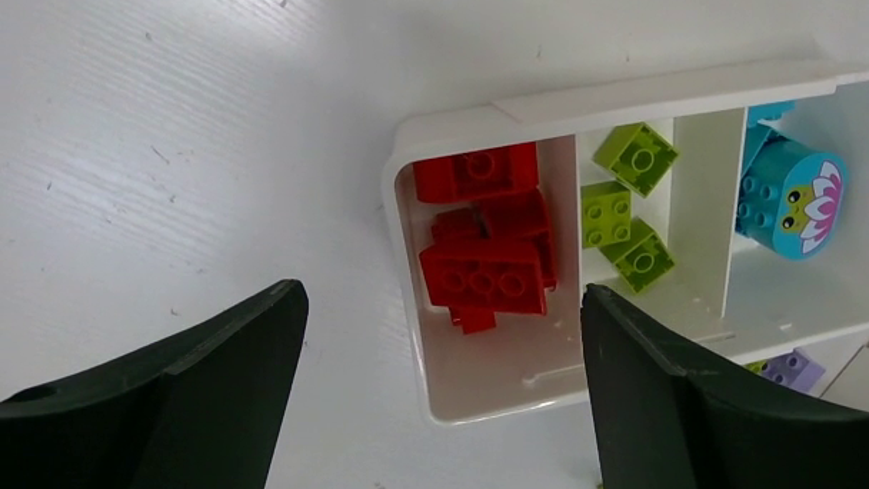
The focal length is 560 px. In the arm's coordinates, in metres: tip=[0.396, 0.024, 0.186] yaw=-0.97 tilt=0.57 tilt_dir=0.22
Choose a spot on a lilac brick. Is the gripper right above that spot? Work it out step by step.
Lilac brick: pixel (792, 371)
Where the gripper would land: (397, 206)
Gap right in the image ≈ 0.288 m
Gap up in the image ≈ -0.167 m
Image right, in the arm's axes = (cos(yaw), sin(yaw)) = (cos(-0.97), sin(-0.97)) = (0.565, -0.825)
Image up, in the arm's axes = (-sin(yaw), cos(yaw)) = (0.825, 0.565)
Move = gap right × image right + gap up × image up = 0.288 × (0.565, -0.825) + (-0.167) × (0.825, 0.565) = (0.025, -0.332) m
Target = tip + move = (0.396, 0.024) + (0.025, -0.332) = (0.421, -0.308) m
Length of the move = √(0.025² + (-0.332)²) = 0.333 m
Lined up (within 0.02 m)? 0.333 ≥ 0.02, so no
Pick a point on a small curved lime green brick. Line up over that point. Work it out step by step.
Small curved lime green brick: pixel (633, 152)
Where the gripper would land: (397, 206)
Gap right in the image ≈ 0.139 m
Gap up in the image ≈ 0.001 m
Image right, in the arm's axes = (cos(yaw), sin(yaw)) = (cos(-0.97), sin(-0.97)) = (0.565, -0.825)
Image up, in the arm's axes = (-sin(yaw), cos(yaw)) = (0.825, 0.565)
Move = gap right × image right + gap up × image up = 0.139 × (0.565, -0.825) + 0.001 × (0.825, 0.565) = (0.079, -0.114) m
Target = tip + move = (0.396, 0.024) + (0.079, -0.114) = (0.475, -0.090) m
Length of the move = √(0.079² + (-0.114)²) = 0.139 m
Already lined up (within 0.02 m)? 0.139 ≥ 0.02, so no
